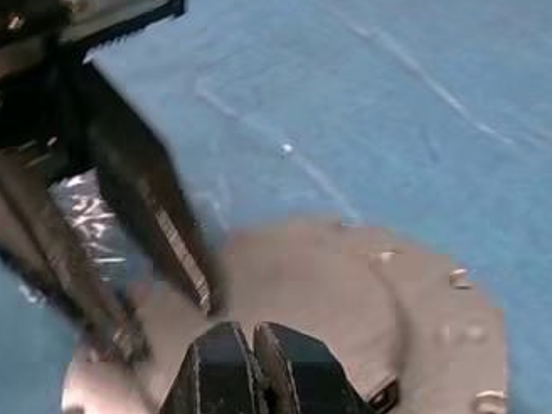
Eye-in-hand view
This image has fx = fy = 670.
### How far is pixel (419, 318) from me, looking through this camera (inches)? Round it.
5

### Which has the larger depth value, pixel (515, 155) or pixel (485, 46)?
pixel (485, 46)

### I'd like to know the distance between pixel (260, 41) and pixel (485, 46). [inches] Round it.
4

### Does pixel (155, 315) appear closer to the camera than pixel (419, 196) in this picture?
Yes.

